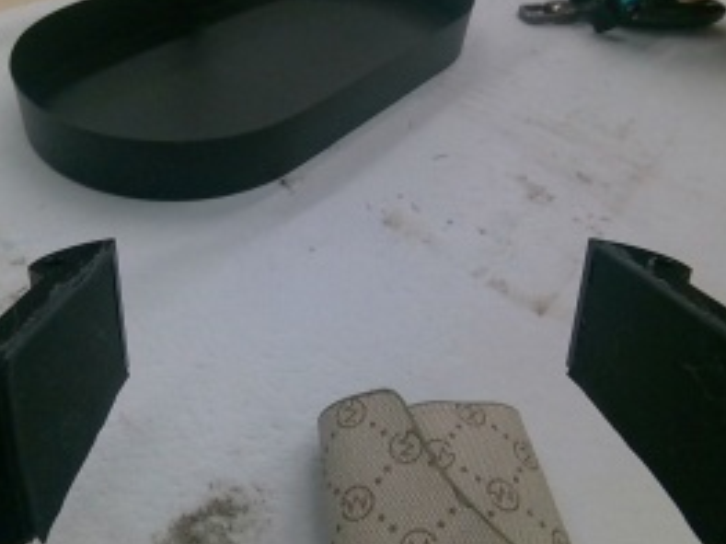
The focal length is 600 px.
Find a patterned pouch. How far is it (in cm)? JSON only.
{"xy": [448, 512], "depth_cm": 13.9}
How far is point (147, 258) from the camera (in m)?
0.23
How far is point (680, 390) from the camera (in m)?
0.08
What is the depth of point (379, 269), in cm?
23.9
